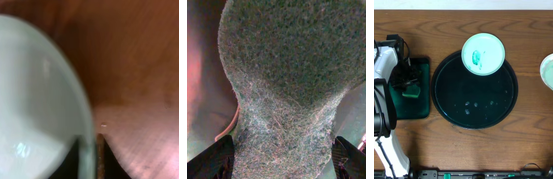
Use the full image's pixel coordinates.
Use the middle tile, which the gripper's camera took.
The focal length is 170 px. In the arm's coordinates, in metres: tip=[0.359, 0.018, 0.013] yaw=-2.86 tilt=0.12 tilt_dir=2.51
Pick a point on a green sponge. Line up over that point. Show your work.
Green sponge: pixel (297, 68)
Going straight down, the gripper lands at: (279, 144)
Error right in the picture ≈ 0.007 m
Error up in the picture ≈ 0.046 m
Picture right, in the arm's axes = (cos(yaw), sin(yaw)) = (cos(-2.86), sin(-2.86)) = (-0.961, -0.278)
Picture up, in the arm's axes = (-sin(yaw), cos(yaw)) = (0.278, -0.961)
Move = error right · picture right + error up · picture up = 0.007 · (-0.961, -0.278) + 0.046 · (0.278, -0.961) = (0.006, -0.046) m
Target = tip + move = (0.359, 0.018) + (0.006, -0.046) = (0.365, -0.028) m
Distance to move = √(0.006² + (-0.046)²) = 0.046 m
Lined up before the move (within 0.02 m)? 0.046 ≥ 0.02, so no
